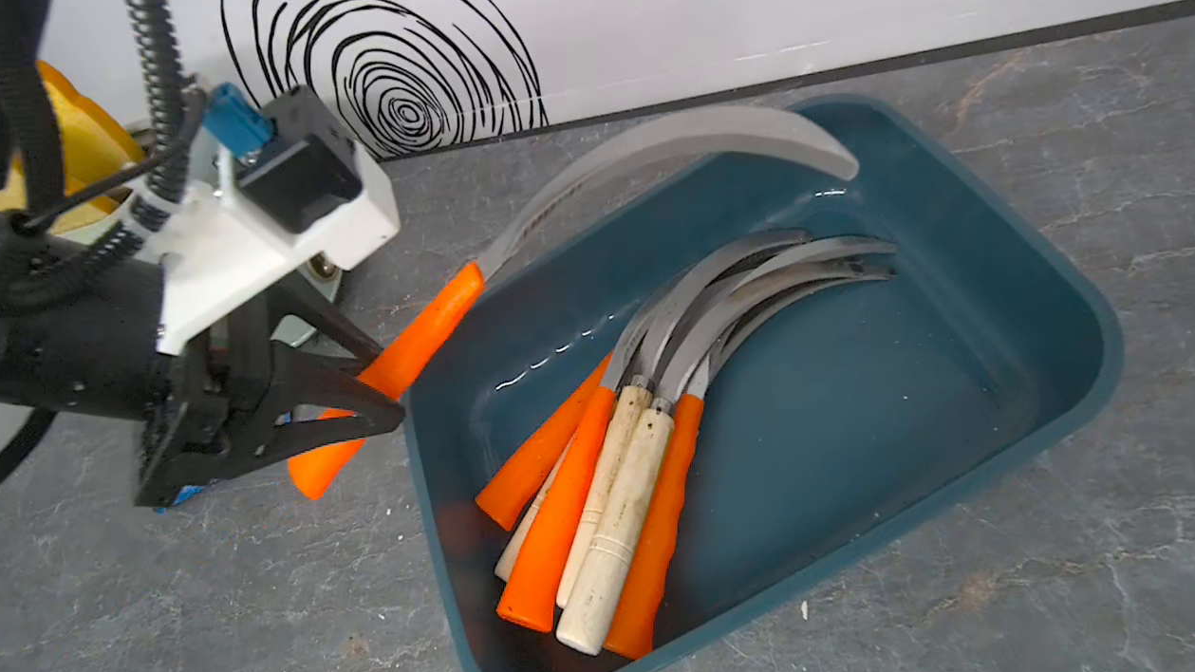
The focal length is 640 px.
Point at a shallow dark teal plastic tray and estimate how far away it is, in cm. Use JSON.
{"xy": [908, 383], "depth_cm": 37.5}
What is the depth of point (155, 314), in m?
0.223
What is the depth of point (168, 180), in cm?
17.0
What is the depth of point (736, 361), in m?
0.419
